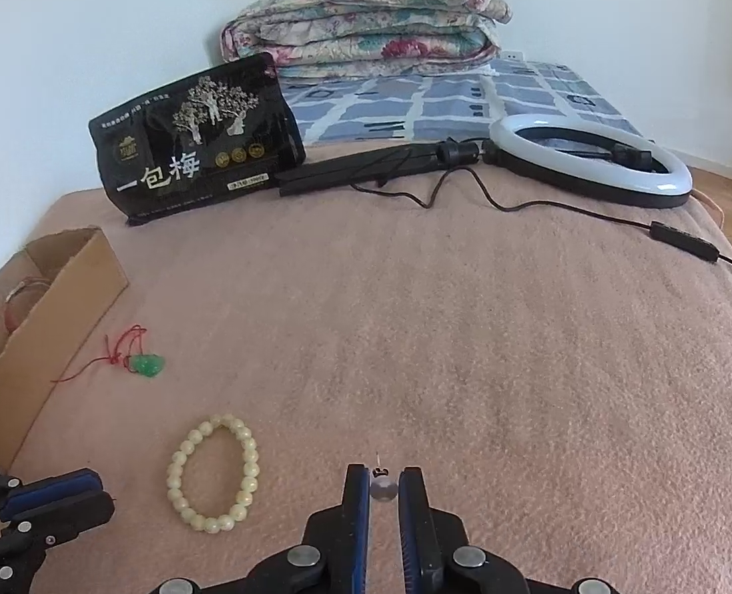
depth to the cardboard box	259 millimetres
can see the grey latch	No
